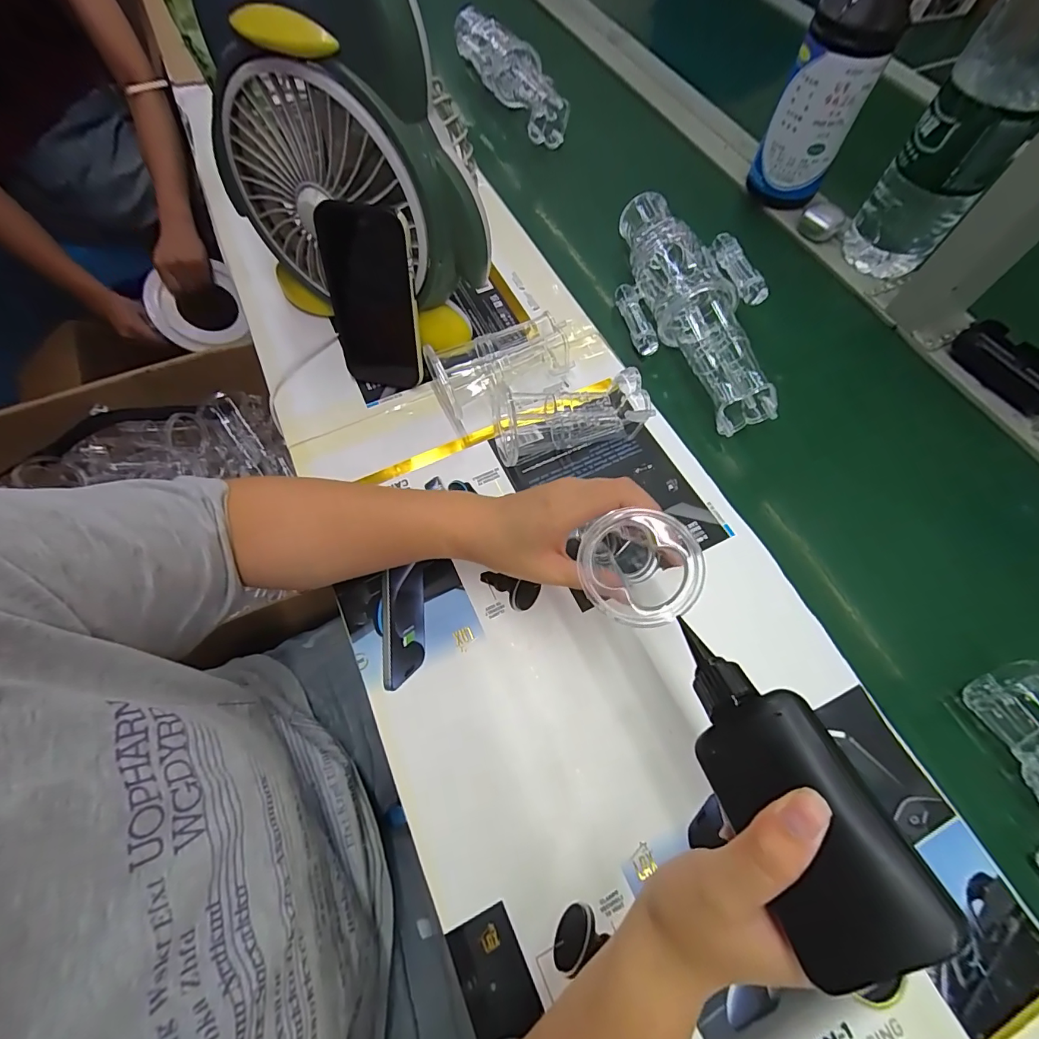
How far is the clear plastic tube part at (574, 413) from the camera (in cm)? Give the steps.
Endpoints: (494, 438), (649, 396)
Actual size ~ 14.6 cm
Size in pixels = sqrt((649 - 494)**2 + (438 - 396)**2) = 161 px
Focal length ~ 460 px
Depth = focal length * actual size / size in pixels = 460 * 14.6 / 161 = 41.7 cm
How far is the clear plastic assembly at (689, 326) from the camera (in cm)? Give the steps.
Endpoints: (619, 233), (775, 390)
Actual size ~ 22.4 cm
Size in pixels = sqrt((775 - 619)**2 + (390 - 233)**2) = 221 px
Depth = focal length * actual size / size in pixels = 460 * 22.4 / 221 = 46.6 cm
